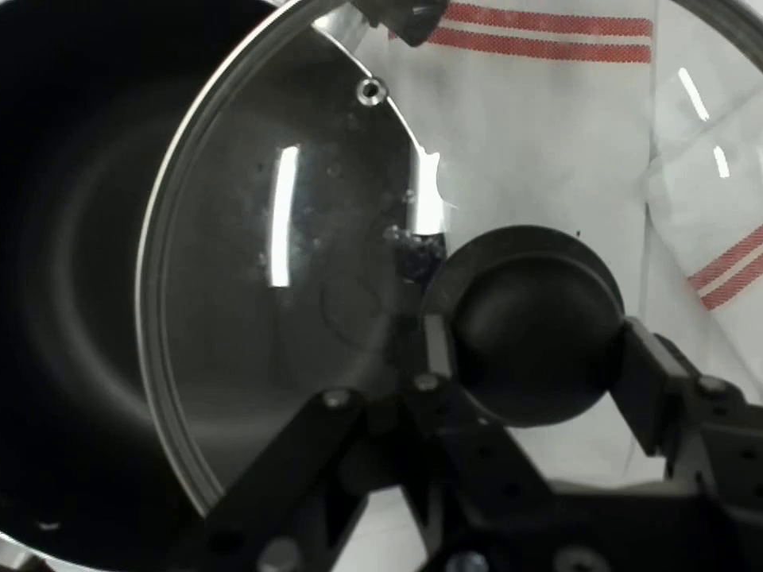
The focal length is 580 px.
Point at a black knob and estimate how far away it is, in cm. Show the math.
Location: (531, 313)
Opposite edges: (492, 230), (574, 417)
Apparent size = √((574 − 492)² + (417 − 230)²) = 204 px
True size ≈ 5.7 cm
Distance = focal length × true size / apparent size = 580 × 5.7 / 204 = 16.2 cm
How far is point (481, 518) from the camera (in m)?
0.084
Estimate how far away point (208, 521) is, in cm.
8.7
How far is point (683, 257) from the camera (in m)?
0.348
